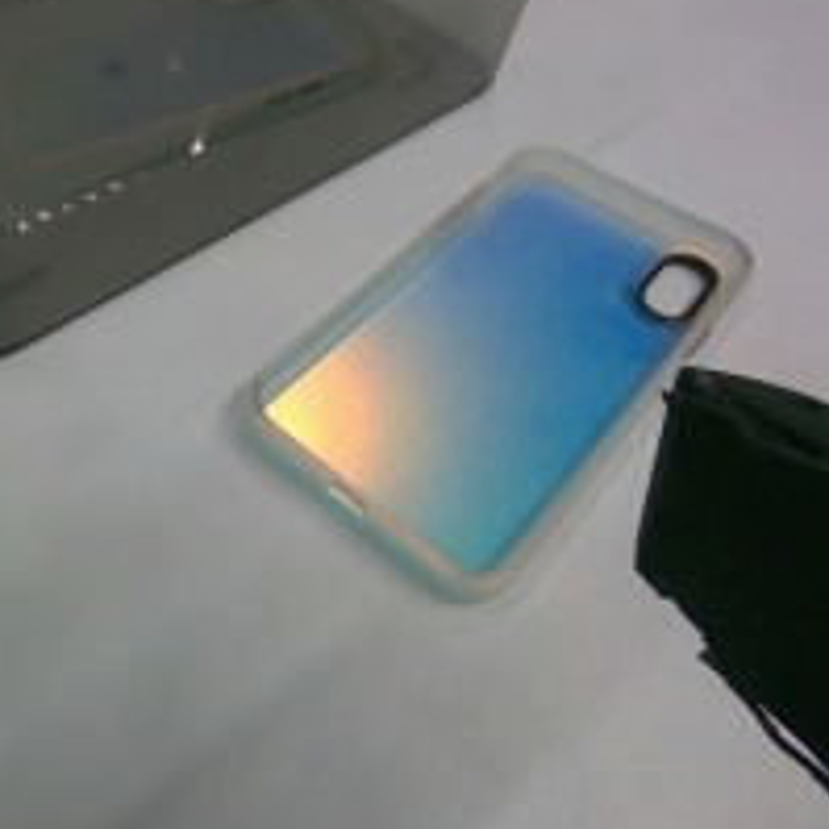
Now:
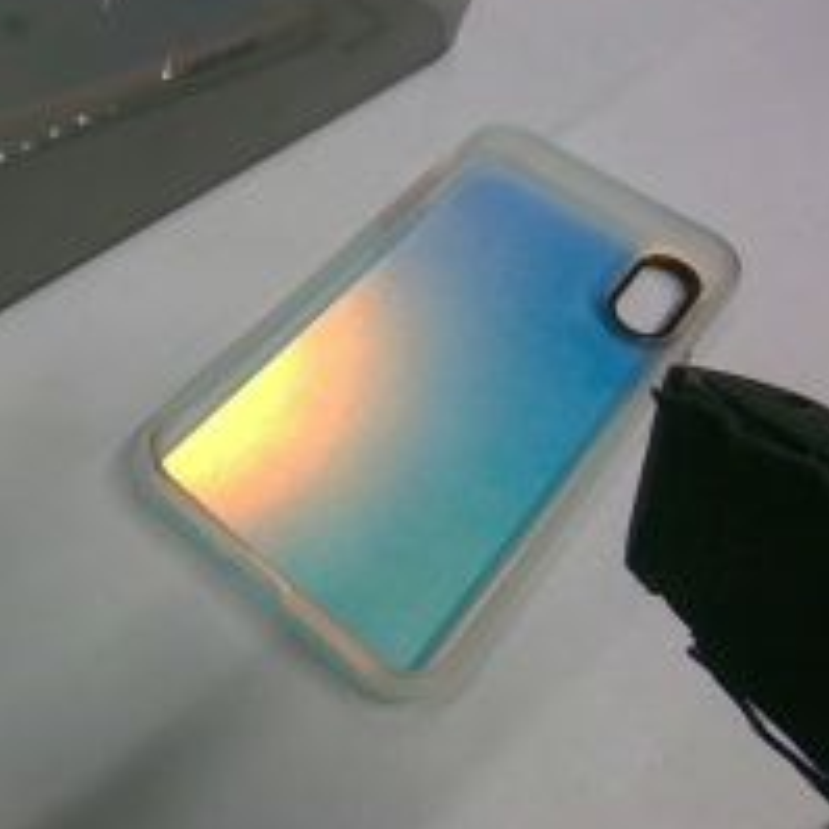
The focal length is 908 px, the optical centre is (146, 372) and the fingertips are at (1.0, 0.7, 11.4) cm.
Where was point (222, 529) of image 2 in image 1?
[316, 462]
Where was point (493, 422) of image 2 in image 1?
[540, 386]
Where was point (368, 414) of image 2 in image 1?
[432, 378]
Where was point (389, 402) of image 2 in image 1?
[449, 369]
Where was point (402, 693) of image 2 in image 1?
[472, 593]
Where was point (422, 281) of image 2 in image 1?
[474, 273]
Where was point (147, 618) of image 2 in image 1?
[255, 533]
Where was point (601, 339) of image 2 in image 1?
[633, 322]
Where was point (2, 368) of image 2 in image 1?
[121, 340]
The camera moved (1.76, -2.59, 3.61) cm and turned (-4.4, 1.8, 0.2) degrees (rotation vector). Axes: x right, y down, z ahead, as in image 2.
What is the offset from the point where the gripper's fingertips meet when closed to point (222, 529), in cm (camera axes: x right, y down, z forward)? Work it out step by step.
Match in image 1: (316, 462)
Lens distortion: small
Without the rotation = (316, 462) rotated by (4.4, -1.8, -0.2) degrees = (286, 391)
Shift in y = 391 - 529 = -138 px
Pixels from centre = 391 - 372 = 19 px
Depth = (focal length * move down - pixels from centre * move ahead) / shift = (908 * (-2.59) - 19 * 3.61) / (-138) = (-2351.72 - 68.59) / (-138) = -2420.31 / (-138) = 17.5 cm
Right of the camera = (x - centre x) * depth / focal length = (222 - 146) * 17.5 / 908 = 1.5 cm
Down from the camera = (y - centre y) * depth / focal length = (529 - 372) * 17.5 / 908 = 3.0 cm
Offset = (right, down, depth) - fingertips = (1.5, 3.0, 17.5) - (1.0, 0.7, 11.4) = (0.5, 2.3, 6.1) cm
Between the fingers? no
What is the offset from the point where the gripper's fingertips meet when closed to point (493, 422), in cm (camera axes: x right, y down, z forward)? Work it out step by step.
Match in image 1: (540, 386)
Lens distortion: small
Without the rotation = (540, 386) rotated by (4.4, -1.8, -0.2) degrees = (507, 315)
Shift in y = 315 - 422 = -107 px
Pixels from centre = 315 - 372 = -57 px
Depth = (focal length * move down - pixels from centre * move ahead) / shift = (908 * (-2.59) - (-57) * 3.61) / (-107) = (-2351.72 - (-205.77)) / (-107) = -2145.95 / (-107) = 20.1 cm
Right of the camera = (x - centre x) * depth / focal length = (493 - 146) * 20.1 / 908 = 7.7 cm
Down from the camera = (y - centre y) * depth / focal length = (422 - 372) * 20.1 / 908 = 1.1 cm
Offset = (right, down, depth) - fingertips = (7.7, 1.1, 20.1) - (1.0, 0.7, 11.4) = (6.7, 0.4, 8.7) cm
Between the fingers? no
